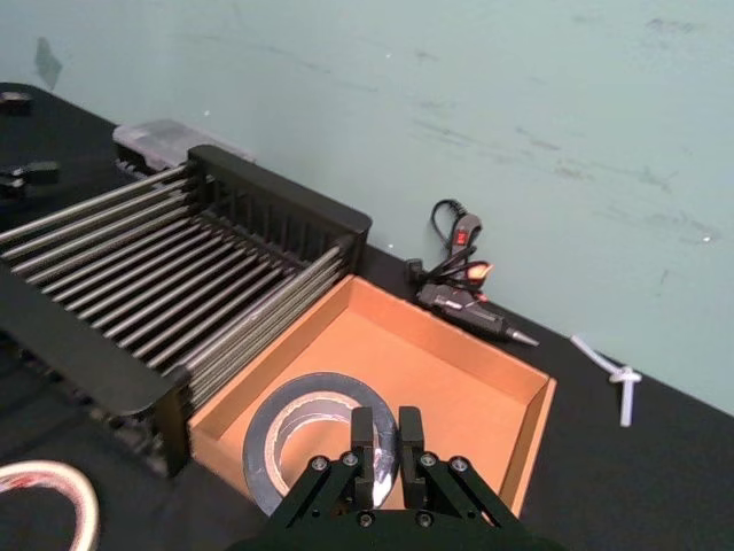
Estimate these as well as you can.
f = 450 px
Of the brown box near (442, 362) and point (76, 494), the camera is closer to point (76, 494).
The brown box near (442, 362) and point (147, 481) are 25.1 cm apart.
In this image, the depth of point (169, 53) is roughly 57.0 cm.
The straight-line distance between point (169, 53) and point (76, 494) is 52.2 cm.
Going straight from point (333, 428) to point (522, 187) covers 27.3 cm.
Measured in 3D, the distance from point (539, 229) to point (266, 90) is 34.0 cm.
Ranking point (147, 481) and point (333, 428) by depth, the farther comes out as point (333, 428).
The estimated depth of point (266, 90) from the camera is 51.8 cm.
